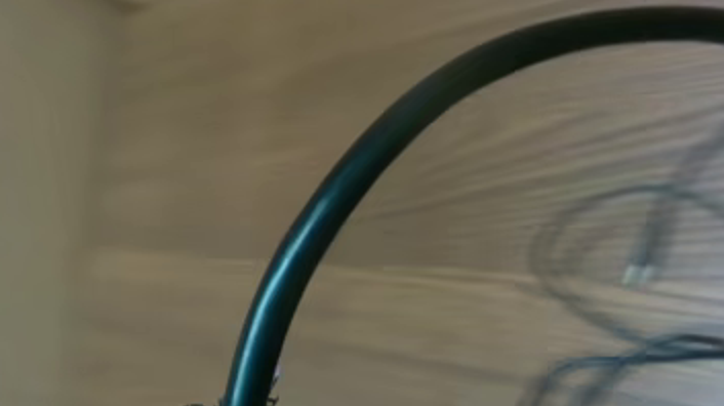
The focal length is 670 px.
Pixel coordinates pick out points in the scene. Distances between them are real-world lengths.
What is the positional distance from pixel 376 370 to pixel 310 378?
0.261 feet

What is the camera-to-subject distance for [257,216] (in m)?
0.725

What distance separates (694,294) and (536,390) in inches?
4.79

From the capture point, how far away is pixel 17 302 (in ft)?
2.923

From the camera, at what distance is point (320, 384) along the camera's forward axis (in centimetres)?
62.5

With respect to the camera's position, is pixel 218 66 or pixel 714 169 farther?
pixel 218 66

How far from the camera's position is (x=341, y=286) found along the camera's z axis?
63.1cm

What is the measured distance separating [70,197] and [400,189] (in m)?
0.590

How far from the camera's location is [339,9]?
700mm

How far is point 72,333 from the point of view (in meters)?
0.948

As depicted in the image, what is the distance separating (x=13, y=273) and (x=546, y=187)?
2.423ft

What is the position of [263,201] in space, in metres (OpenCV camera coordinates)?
(-0.109, -0.001, 0.721)

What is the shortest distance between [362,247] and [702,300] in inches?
10.73

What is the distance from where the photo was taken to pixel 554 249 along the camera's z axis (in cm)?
51.0

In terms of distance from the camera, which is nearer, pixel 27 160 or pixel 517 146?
pixel 517 146

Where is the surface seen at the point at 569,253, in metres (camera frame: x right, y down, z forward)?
(0.143, 0.035, 0.503)

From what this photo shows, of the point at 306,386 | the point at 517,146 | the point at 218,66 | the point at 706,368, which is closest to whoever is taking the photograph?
the point at 706,368

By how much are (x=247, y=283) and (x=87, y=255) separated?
38.2 cm

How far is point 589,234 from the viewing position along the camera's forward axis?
496 mm

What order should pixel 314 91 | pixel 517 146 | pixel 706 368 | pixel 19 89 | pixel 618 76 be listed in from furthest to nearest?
1. pixel 19 89
2. pixel 314 91
3. pixel 517 146
4. pixel 618 76
5. pixel 706 368

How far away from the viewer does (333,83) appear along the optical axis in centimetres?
68.5

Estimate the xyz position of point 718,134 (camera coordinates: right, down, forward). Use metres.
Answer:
(0.219, -0.043, 0.456)

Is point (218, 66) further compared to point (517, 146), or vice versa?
point (218, 66)
